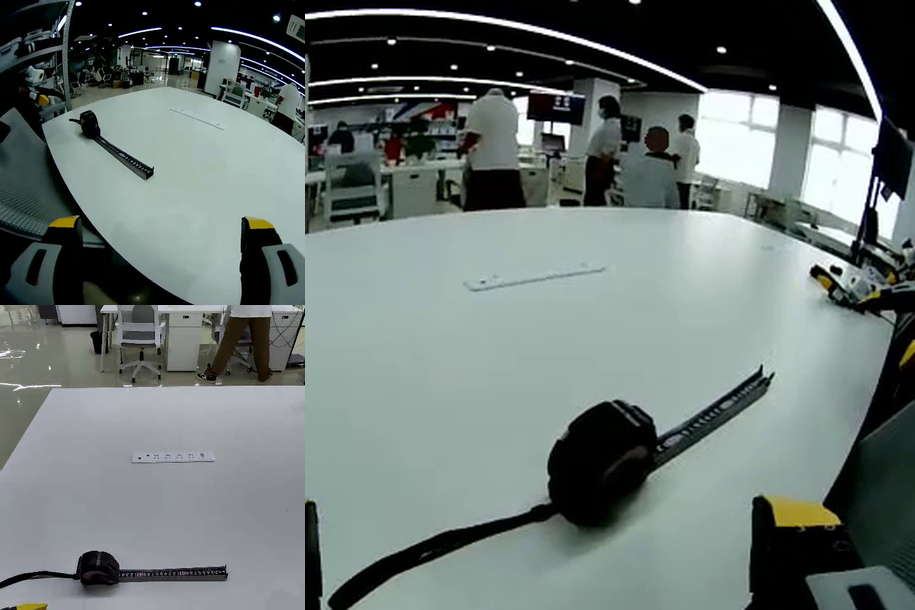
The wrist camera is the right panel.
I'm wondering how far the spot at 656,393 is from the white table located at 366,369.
342 mm
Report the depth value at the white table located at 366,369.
357 mm
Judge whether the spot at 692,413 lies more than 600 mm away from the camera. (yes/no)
No
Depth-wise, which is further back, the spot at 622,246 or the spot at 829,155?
The spot at 829,155
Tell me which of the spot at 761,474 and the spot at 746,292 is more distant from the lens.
The spot at 746,292
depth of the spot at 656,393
413 mm
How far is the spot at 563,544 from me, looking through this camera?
229 mm
